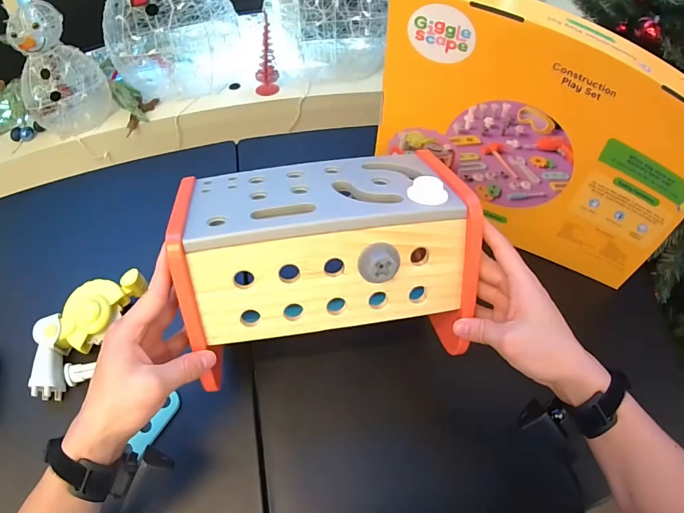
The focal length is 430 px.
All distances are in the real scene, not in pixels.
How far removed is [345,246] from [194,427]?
25.9cm

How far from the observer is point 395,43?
0.384 metres

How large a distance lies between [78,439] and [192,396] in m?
0.177

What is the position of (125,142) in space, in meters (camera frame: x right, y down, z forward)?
(-0.709, -0.404, 1.259)

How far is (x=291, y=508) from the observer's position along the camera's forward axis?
14.31 inches

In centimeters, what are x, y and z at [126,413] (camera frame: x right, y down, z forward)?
(-15.6, 11.5, 26.7)

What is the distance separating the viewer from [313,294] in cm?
34.0

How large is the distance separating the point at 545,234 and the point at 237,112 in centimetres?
108.9

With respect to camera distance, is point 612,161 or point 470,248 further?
point 612,161

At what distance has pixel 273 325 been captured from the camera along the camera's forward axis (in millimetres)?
344

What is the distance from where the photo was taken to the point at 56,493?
9.26 inches

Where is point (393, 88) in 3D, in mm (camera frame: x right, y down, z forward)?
(60, -180, 429)

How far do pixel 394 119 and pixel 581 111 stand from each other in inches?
8.30

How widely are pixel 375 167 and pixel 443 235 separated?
10.0cm

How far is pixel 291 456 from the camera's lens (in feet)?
1.296

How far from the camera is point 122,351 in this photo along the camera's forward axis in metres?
0.278

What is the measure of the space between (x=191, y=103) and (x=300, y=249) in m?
1.183

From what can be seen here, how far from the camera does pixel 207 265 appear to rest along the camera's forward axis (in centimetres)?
31.2

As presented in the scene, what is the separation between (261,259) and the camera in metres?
0.320
